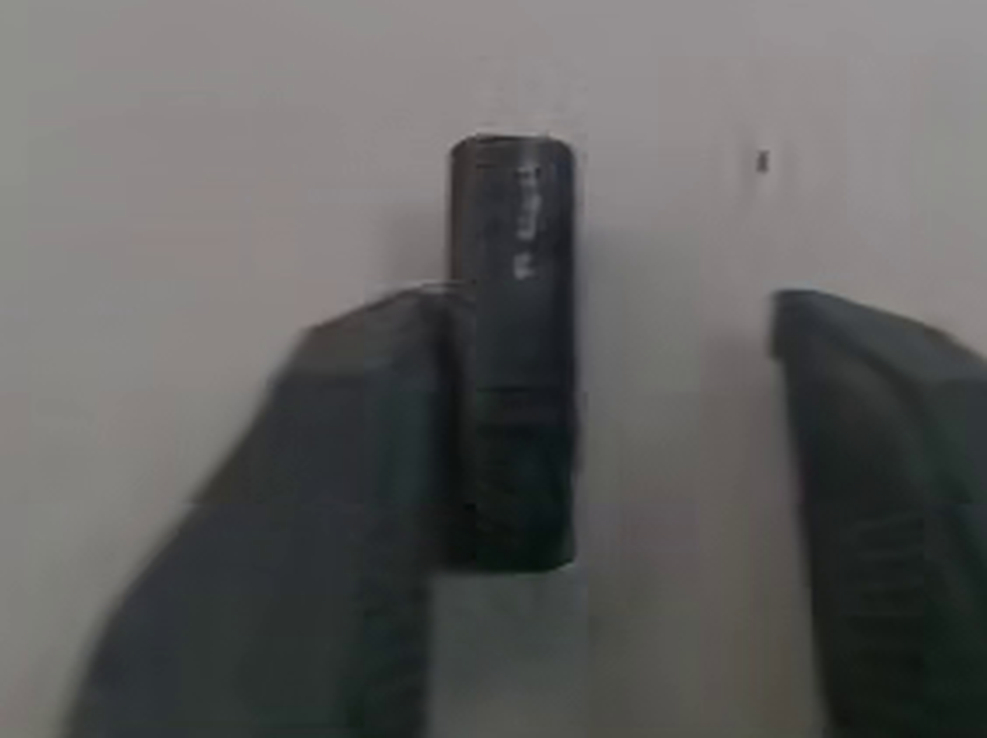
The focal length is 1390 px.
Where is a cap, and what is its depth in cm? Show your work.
Pixel: (512, 351)
Edges: (511, 138), (511, 571)
Apparent size = 571 - 138 = 433 px
Real size: about 3.1 cm
Depth = focal length * real size / apparent size = 1390 * 3.1 / 433 = 10.0 cm
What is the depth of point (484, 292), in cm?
9.4
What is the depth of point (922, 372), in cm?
8.2
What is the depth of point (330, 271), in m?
0.112
